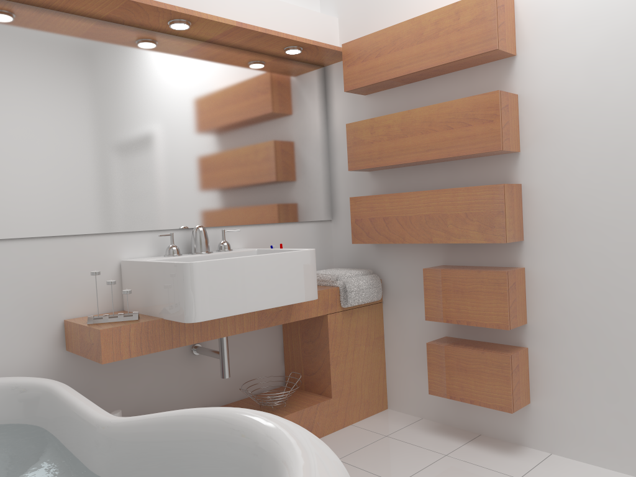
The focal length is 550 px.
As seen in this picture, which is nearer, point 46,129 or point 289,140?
point 46,129

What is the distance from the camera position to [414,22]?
8.26 ft

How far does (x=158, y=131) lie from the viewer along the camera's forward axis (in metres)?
2.46

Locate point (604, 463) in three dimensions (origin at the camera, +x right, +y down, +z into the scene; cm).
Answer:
(114, 89, 219)

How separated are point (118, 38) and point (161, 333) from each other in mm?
1263

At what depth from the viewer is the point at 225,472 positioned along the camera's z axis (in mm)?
1173

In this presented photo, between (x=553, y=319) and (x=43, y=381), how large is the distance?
1962mm

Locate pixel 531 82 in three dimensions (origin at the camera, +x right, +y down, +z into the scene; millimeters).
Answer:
(897, -652, 2309)

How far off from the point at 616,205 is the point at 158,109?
6.37ft

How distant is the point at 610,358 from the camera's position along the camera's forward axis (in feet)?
7.06

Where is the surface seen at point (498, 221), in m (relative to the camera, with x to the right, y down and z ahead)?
(0.75, -0.07, 2.28)

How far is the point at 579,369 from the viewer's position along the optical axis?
7.36 feet

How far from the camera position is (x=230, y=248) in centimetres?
262

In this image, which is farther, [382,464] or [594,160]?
[382,464]

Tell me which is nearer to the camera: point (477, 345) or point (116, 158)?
point (116, 158)

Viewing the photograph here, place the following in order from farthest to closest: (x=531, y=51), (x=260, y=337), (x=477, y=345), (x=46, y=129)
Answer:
(x=260, y=337) > (x=477, y=345) > (x=531, y=51) > (x=46, y=129)

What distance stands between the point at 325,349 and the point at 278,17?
5.51 ft

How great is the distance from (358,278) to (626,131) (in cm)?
136

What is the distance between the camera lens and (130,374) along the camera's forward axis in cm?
237

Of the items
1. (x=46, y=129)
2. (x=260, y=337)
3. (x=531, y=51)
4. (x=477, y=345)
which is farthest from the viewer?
(x=260, y=337)

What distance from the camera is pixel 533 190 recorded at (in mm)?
2331

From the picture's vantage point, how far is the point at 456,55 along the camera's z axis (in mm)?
2372

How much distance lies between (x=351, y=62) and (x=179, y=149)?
3.22ft
